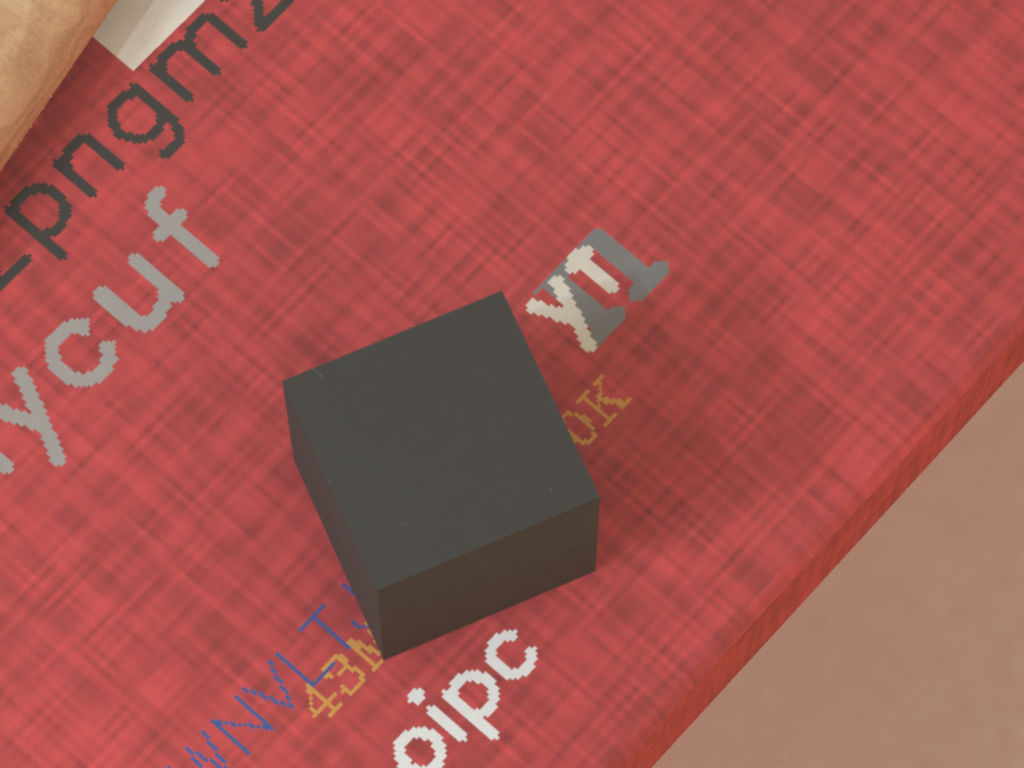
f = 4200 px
Query: Please report the distance between the lens and the spot at pixel x=855, y=78.
Result: about 77.6 cm
Query: Any idea how far the spot at pixel x=855, y=78 is from the block seen at x=443, y=474?
Result: about 12.5 cm
Query: Tell me the distance from the viewpoint to the block seen at x=443, y=474.
Result: about 70.6 cm
Query: Not the pixel distance, the real one: how far is the spot at pixel x=542, y=448 from the spot at pixel x=645, y=726?
Result: about 5.8 cm
Query: Quick sanity check: the spot at pixel x=645, y=726 more than 100 cm out from the camera?
Result: no
Query: What depth does the camera see the spot at pixel x=576, y=686 at?
Result: about 73.5 cm
Query: please estimate depth for the spot at pixel x=447, y=438
Result: about 70.8 cm
